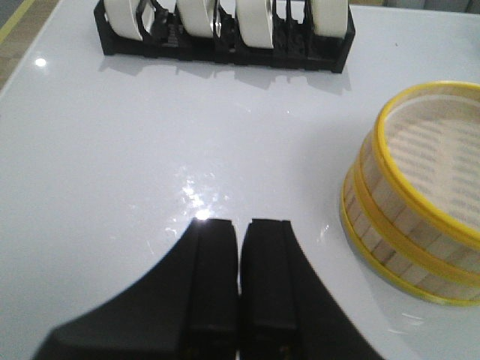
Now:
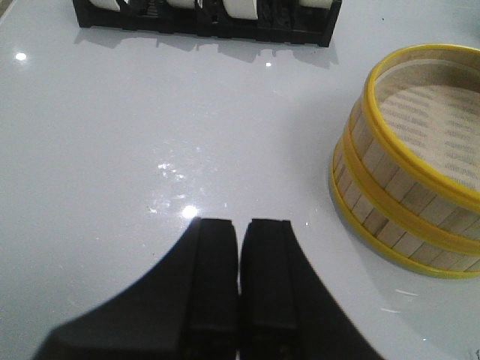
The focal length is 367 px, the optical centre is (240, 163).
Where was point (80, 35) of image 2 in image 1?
[104, 63]
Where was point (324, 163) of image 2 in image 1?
[335, 191]
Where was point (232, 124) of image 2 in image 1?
[247, 151]
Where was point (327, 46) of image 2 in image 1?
[340, 72]
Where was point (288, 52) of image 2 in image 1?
[302, 79]
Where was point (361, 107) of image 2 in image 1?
[371, 143]
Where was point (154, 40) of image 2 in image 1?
[174, 68]
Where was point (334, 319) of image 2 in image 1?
on the gripper
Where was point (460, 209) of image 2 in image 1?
[464, 247]
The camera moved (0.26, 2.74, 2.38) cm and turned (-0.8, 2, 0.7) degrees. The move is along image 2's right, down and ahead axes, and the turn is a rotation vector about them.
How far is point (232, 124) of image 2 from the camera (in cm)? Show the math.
Match in image 1: (247, 151)
Lens distortion: small
Without the rotation = (247, 151) rotated by (0.8, -2, -0.7) degrees = (234, 146)
Disparity in y = 146 - 124 = 22 px
Pixels from centre = 146 - 163 = -17 px
Depth = (focal length × move down - pixels from centre × move ahead) / disparity = (367 × 2.74 - (-17) × 2.38) / 22 = (1005.58 - (-40.46)) / 22 = 1046.04 / 22 = 47.5 cm
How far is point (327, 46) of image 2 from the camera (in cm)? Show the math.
Match in image 1: (340, 72)
Lens distortion: small
Without the rotation = (340, 72) rotated by (0.8, -2, -0.7) degrees = (326, 66)
Disparity in y = 66 - 46 = 20 px
Pixels from centre = 66 - 163 = -97 px
Depth = (focal length × move down - pixels from centre × move ahead) / disparity = (367 × 2.74 - (-97) × 2.38) / 20 = (1005.58 - (-230.86)) / 20 = 1236.44 / 20 = 61.8 cm
